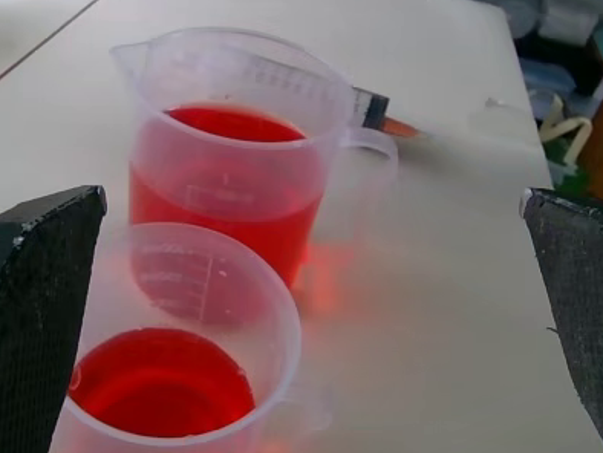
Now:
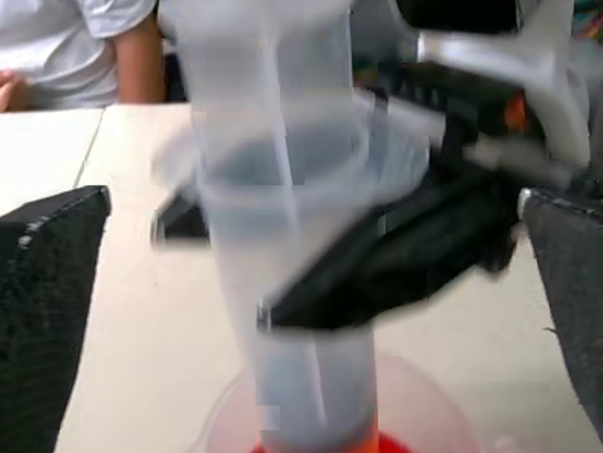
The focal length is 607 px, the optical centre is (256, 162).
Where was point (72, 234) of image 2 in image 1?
on the gripper
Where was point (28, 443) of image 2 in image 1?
on the gripper
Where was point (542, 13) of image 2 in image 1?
out of view
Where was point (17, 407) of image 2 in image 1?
on the gripper
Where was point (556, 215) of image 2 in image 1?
on the gripper
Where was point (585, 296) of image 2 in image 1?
on the gripper
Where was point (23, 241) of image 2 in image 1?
on the gripper
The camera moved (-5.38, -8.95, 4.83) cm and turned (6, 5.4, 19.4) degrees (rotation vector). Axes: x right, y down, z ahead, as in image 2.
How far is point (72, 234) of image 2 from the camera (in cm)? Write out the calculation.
Match in image 1: it moves with the camera, so can't triangulate
Depth ≈ 8.6 cm
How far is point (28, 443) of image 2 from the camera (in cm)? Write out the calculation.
Match in image 1: it moves with the camera, so can't triangulate
Depth ≈ 7.0 cm
